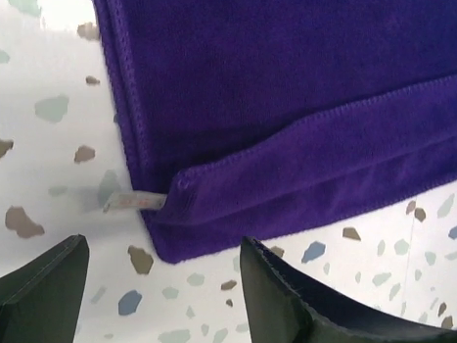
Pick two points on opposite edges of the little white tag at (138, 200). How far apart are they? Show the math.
Actual size ≈ 2.9 cm
Opposite edges: (106, 202), (165, 199)
Size in the image = √((165 − 106)² + (202 − 199)²) = 59 px
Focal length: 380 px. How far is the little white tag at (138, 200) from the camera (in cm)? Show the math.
Depth = focal length × actual size / size in the image = 380 × 2.9 / 59 = 18.7 cm
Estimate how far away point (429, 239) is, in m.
0.282
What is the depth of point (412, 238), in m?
0.275
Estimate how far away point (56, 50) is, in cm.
16.4
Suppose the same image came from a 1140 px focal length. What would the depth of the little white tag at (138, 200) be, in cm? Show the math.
Depth = focal length × actual size / size in the image = 1140 × 2.9 / 59 = 56.0 cm
